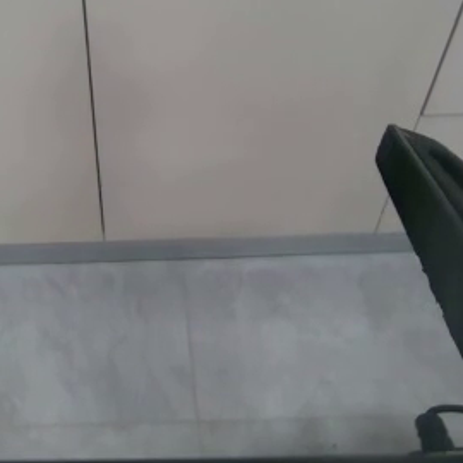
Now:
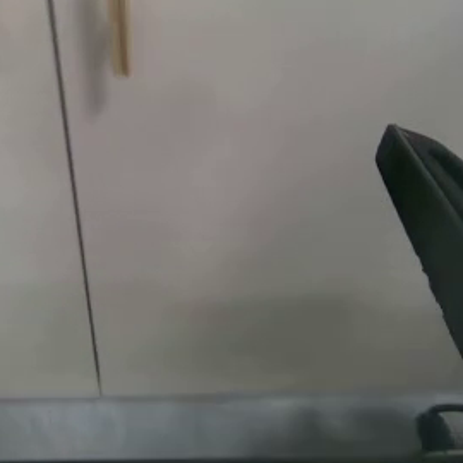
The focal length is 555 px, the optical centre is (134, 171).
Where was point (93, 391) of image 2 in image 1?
[97, 236]
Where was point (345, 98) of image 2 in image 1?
out of view
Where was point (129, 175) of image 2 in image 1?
[123, 25]
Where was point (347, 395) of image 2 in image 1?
[298, 259]
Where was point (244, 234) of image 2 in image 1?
[203, 78]
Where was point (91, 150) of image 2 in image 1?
[98, 3]
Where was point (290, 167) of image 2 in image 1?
[231, 21]
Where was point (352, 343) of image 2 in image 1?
[291, 189]
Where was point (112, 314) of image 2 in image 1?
[110, 152]
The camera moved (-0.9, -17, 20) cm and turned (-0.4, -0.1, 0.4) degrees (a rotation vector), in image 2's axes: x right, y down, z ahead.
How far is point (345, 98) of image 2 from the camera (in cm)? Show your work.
Same point in image 1: out of view, so can't triangulate
Depth: about 37.3 cm
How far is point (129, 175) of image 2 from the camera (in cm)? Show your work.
Same point in image 1: (123, 25)
Lens distortion: small
Corrected for the turn = (123, 25) rotated by (0.4, 0.1, -0.4) degrees = (123, 21)
Parallax in y = 21 - 175 = -154 px
Pixels from centre = 21 - 171 = -150 px
Depth = (focal length * move down - pixels from centre * move ahead) / parallax = (555 * (-17) - (-150) * 20) / (-154) = (-9435 - (-3000)) / (-154) = -6435 / (-154) = 41.8 cm
